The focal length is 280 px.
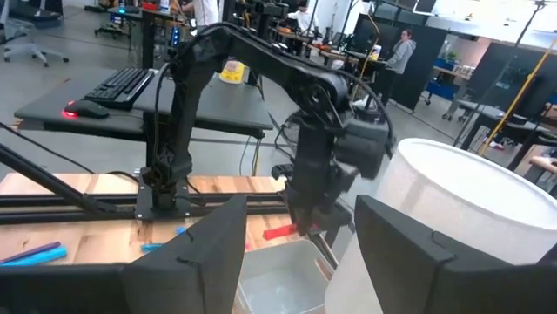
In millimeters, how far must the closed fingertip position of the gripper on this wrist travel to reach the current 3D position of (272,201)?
747

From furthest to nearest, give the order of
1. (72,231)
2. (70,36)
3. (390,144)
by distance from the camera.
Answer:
1. (70,36)
2. (72,231)
3. (390,144)

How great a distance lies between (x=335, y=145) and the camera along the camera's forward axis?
0.413m

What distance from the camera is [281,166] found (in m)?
0.544

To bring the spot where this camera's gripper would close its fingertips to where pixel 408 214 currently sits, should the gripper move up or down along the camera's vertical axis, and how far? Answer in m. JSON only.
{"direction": "down", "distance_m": 0.033}

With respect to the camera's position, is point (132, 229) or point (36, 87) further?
point (36, 87)

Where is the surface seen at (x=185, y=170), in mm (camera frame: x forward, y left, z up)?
(644, 206, -28)

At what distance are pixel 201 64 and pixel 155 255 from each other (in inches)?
18.46

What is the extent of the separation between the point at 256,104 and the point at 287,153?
206.0 centimetres

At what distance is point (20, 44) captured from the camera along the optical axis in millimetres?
4384

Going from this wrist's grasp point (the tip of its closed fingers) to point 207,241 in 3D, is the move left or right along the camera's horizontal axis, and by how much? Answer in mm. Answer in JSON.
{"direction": "left", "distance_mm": 27}

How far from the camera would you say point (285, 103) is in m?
4.492

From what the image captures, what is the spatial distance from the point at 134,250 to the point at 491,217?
2.034 feet

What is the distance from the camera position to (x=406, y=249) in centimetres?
7.2

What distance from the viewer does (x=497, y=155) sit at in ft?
10.327

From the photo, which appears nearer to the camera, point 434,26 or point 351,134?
point 351,134

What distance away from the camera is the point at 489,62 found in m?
2.540

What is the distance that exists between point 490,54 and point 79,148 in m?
3.758

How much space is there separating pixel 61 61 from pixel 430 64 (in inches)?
245.92

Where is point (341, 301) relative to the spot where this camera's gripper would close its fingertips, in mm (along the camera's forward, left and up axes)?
(228, -69, -154)

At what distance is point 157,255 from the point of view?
61 mm

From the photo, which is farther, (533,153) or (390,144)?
(533,153)

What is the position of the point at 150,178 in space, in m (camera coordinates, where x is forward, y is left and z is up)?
(0.636, 0.283, -0.045)

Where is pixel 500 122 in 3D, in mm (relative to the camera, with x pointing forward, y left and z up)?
(2100, -1700, 270)

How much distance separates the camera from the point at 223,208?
90mm

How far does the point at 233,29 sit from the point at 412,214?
37.9 cm

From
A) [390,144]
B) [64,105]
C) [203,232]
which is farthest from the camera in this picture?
[64,105]
